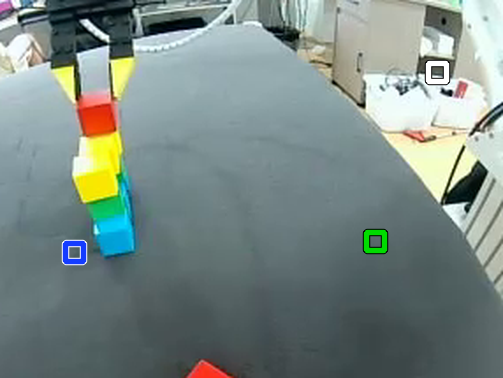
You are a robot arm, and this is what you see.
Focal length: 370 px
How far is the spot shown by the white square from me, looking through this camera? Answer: 2.273 m
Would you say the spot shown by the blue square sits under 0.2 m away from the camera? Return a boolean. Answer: false
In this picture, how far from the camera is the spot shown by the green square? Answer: 0.339 m
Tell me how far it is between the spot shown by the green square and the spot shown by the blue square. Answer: 0.287 m
